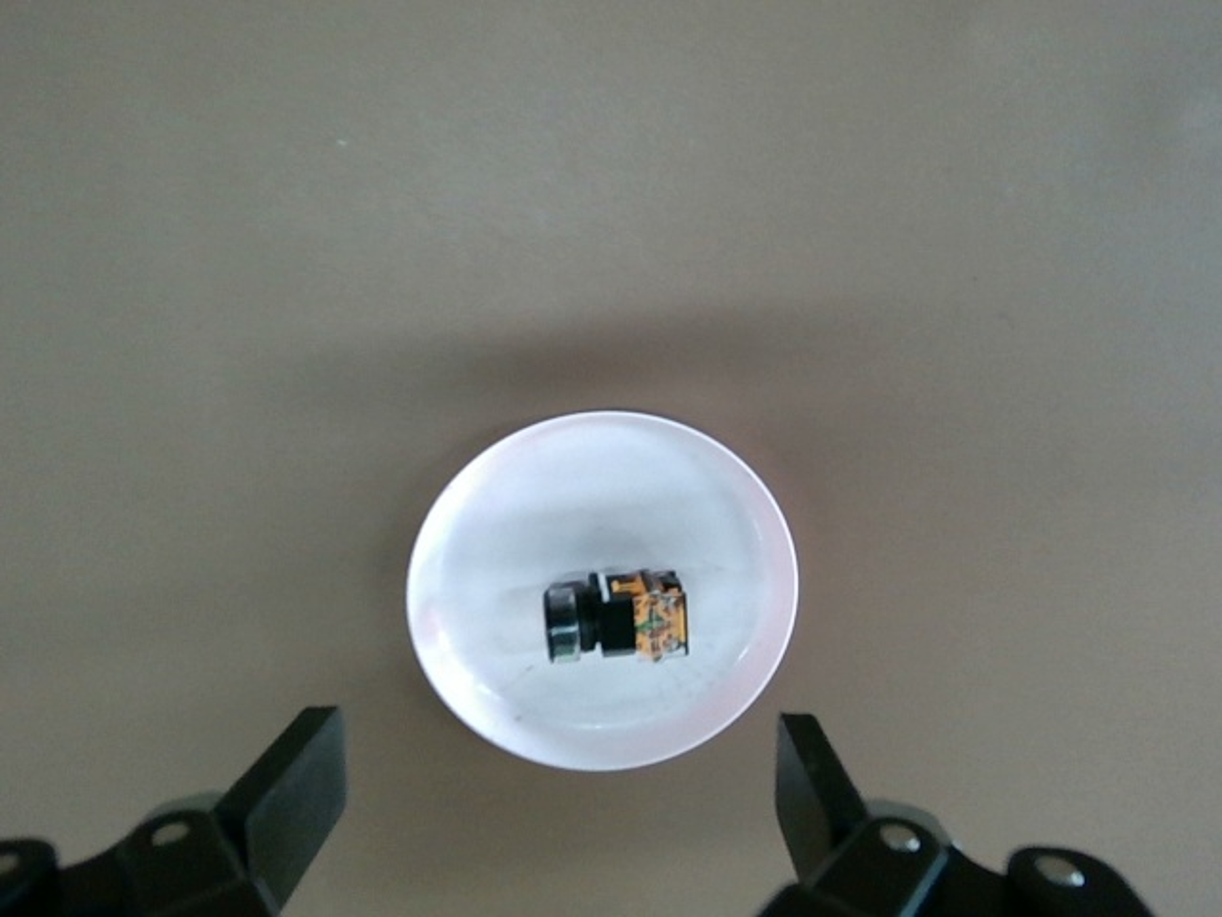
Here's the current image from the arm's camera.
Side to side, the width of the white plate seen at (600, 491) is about 183 mm.
